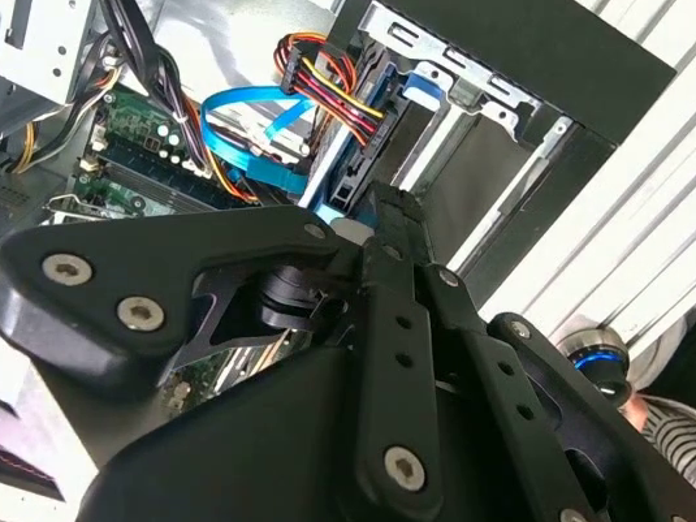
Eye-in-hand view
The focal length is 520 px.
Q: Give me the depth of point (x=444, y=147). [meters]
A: Approx. 0.396 m.
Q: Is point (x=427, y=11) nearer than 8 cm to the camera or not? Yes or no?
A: No.
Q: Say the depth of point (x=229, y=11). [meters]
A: Approx. 0.350 m.
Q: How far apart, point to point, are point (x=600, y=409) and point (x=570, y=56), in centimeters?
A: Approx. 15.0 cm.
